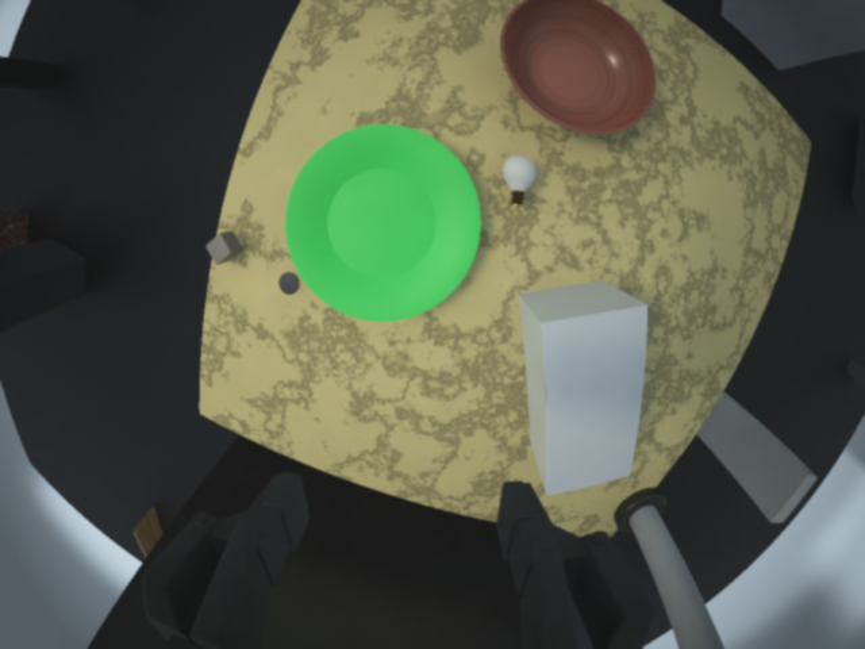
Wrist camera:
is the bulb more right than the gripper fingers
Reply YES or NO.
YES
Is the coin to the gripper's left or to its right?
Left
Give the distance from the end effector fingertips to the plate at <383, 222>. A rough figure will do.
27 cm
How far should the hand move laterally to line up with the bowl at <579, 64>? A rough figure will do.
Right: 16 cm
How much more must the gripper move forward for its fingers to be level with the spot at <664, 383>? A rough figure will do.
25 cm
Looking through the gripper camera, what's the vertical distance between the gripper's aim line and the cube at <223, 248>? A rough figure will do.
Up: 9 cm
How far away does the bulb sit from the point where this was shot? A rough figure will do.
28 cm
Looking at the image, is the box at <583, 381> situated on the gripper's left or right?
Right
